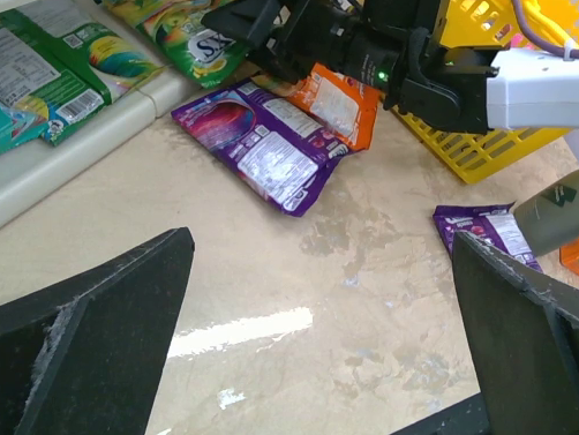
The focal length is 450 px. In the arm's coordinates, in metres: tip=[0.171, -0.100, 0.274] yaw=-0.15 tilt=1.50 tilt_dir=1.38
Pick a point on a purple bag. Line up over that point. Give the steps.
Purple bag: at (263, 134)
Spot straight below the gripper: (178, 389)
Error right in the image ≈ 0.030 m
Error up in the image ≈ 0.237 m
Image right, in the arm's axes = (cos(yaw), sin(yaw)) = (cos(-0.15), sin(-0.15)) = (0.989, -0.149)
Image up, in the arm's axes = (-sin(yaw), cos(yaw)) = (0.149, 0.989)
Move = error right × image right + error up × image up = 0.030 × (0.989, -0.149) + 0.237 × (0.149, 0.989) = (0.065, 0.230) m
Goal = tip + move = (0.171, -0.100) + (0.065, 0.230) = (0.236, 0.130) m
Length of the move = √(0.065² + 0.230²) = 0.239 m
Lined up already (within 0.02 m)? 0.239 ≥ 0.02, so no
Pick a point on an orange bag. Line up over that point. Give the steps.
Orange bag: at (338, 105)
Spot straight below the gripper: (178, 389)
Error right in the image ≈ 0.118 m
Error up in the image ≈ 0.320 m
Image right, in the arm's axes = (cos(yaw), sin(yaw)) = (cos(-0.15), sin(-0.15)) = (0.989, -0.149)
Image up, in the arm's axes = (-sin(yaw), cos(yaw)) = (0.149, 0.989)
Move = error right × image right + error up × image up = 0.118 × (0.989, -0.149) + 0.320 × (0.149, 0.989) = (0.164, 0.299) m
Goal = tip + move = (0.171, -0.100) + (0.164, 0.299) = (0.335, 0.199) m
Length of the move = √(0.164² + 0.299²) = 0.341 m
Lined up already (within 0.02 m)? 0.341 ≥ 0.02, so no
